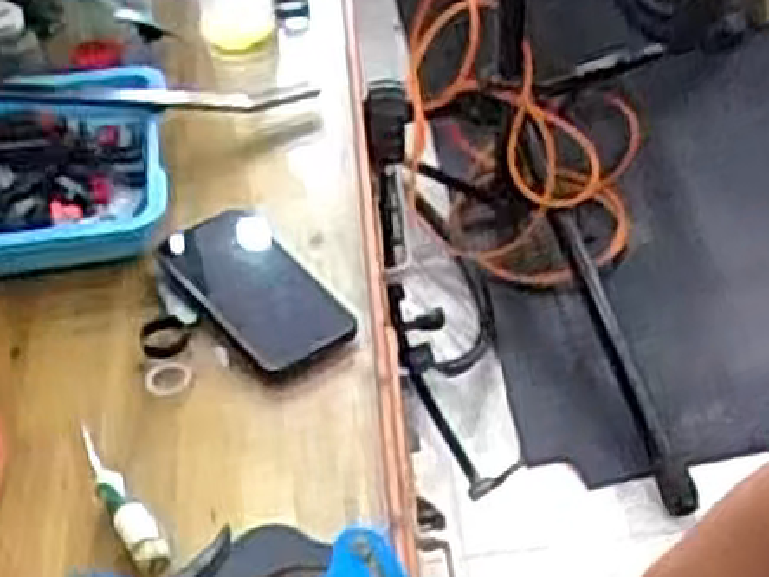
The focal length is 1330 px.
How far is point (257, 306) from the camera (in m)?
0.957
